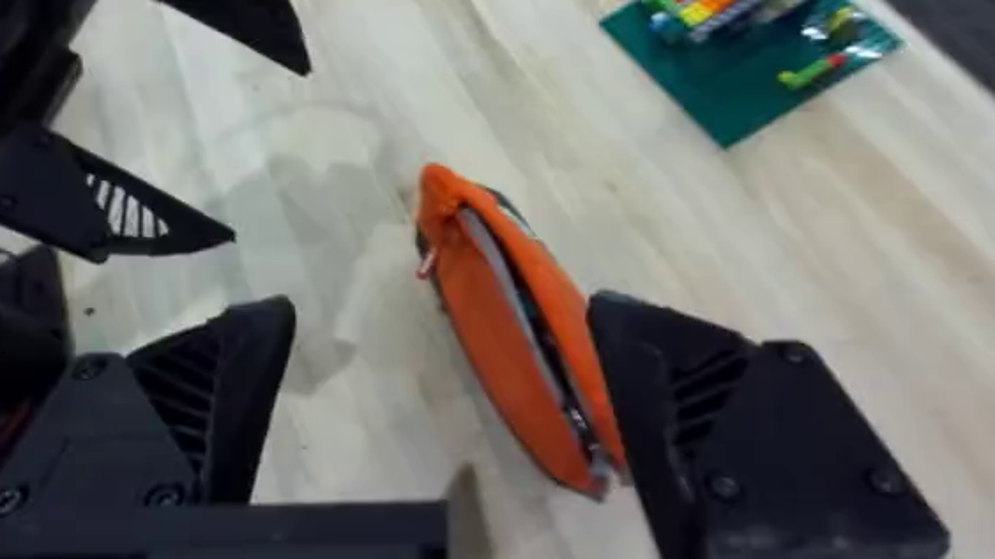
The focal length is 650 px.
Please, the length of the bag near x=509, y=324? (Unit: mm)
220
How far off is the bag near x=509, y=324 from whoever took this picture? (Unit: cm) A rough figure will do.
37
